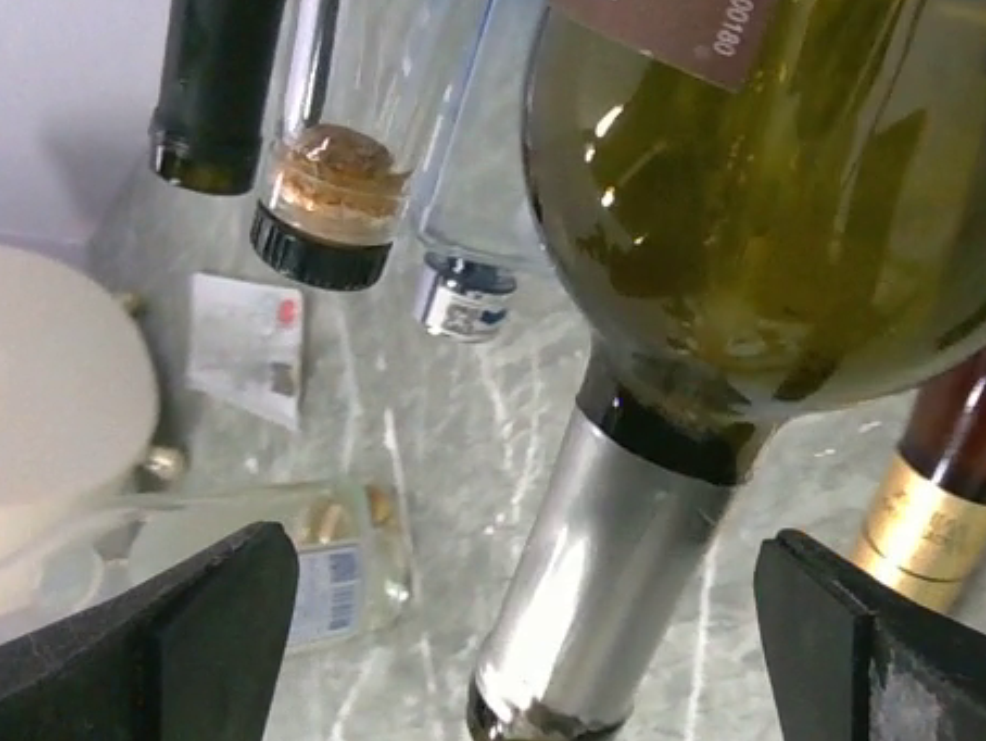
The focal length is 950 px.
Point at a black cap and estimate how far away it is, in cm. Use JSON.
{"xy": [337, 268], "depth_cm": 19.1}
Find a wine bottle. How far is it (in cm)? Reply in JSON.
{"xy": [848, 90], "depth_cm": 9.2}
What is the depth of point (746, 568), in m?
0.309
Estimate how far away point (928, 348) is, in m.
0.112
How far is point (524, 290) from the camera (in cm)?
38.9
